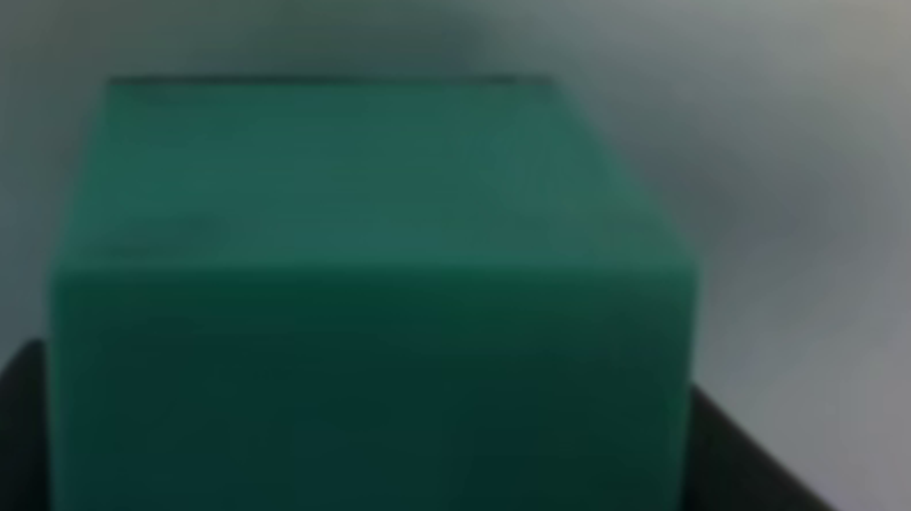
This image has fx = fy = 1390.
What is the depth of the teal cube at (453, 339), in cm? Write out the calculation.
Actual size ≈ 4.2 cm
Edges: (51, 339), (693, 339)
Size in the image = 693 - 51 = 642 px
Distance from the camera = focal length × actual size / size in the image = 1390 × 4.2 / 642 = 9.1 cm
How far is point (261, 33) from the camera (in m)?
0.139
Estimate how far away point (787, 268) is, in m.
0.148
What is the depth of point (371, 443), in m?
0.091
